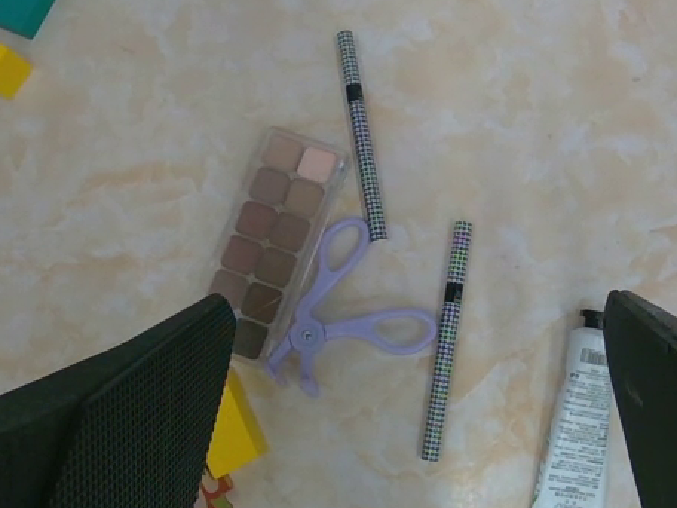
What is the depth gap between the gripper fingertips and the eyeshadow palette at pixel column 276, row 239, along the approach direction only?
a) 0.20 m
b) 0.14 m
b
Tell me the sideways distance I'd have to cover to line up with the eyeshadow palette at pixel column 276, row 239.
a) 0.08 m right
b) 0.08 m left
b
